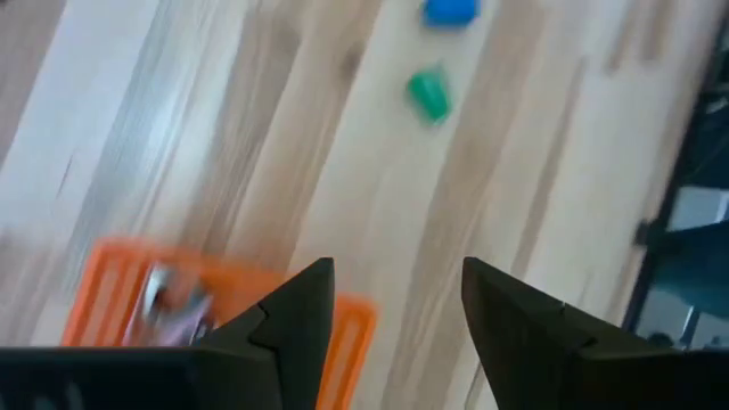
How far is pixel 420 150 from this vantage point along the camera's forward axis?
28.2 centimetres

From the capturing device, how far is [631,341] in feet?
0.199

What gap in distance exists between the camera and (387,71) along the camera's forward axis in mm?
271

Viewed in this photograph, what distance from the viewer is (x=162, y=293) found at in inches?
8.98

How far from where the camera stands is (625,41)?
1.089ft

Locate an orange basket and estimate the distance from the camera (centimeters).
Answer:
(216, 313), 24.4 centimeters

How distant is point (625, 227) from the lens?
0.345 meters

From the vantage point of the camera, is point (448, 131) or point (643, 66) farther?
point (643, 66)

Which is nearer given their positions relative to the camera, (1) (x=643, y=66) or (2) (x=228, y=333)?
(2) (x=228, y=333)

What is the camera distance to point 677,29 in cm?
34.8

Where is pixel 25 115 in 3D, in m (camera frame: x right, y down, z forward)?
(-0.197, -0.054, 0.211)

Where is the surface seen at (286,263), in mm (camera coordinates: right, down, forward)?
(-56, 39, 259)

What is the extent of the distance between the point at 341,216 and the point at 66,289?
17.6cm

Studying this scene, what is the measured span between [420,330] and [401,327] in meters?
0.017

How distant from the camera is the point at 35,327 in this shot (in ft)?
0.719

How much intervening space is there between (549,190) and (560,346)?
28.9 cm

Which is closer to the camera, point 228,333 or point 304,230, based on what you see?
point 228,333

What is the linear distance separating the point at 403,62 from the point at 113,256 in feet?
0.739
